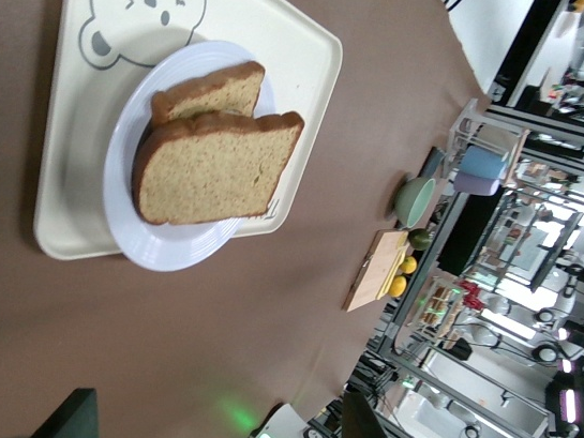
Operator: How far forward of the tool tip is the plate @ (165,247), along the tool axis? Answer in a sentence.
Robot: In the pointing direction, the distance still to close between the jaws and the plate is 10.1 inches.
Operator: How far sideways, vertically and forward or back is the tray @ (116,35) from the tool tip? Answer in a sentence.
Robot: The arm brings its fingertips to the tray @ (116,35) by translating the gripper 3.4 inches to the left, 8.4 inches up and 6.4 inches forward.
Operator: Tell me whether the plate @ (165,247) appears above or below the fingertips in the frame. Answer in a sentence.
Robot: In the frame, the plate @ (165,247) is above the fingertips.
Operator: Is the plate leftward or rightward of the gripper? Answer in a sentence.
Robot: To center on the plate, the arm must translate left.
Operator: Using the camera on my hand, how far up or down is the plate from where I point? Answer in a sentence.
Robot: According to the wrist camera, the plate sits relative to the claw's center line at 1.9 inches up.
